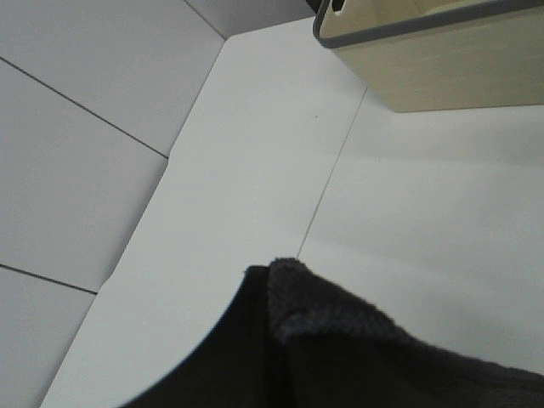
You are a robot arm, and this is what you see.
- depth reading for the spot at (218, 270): 85.7 centimetres
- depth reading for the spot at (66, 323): 104.8 centimetres
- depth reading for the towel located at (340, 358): 7.3 centimetres
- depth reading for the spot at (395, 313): 57.6 centimetres
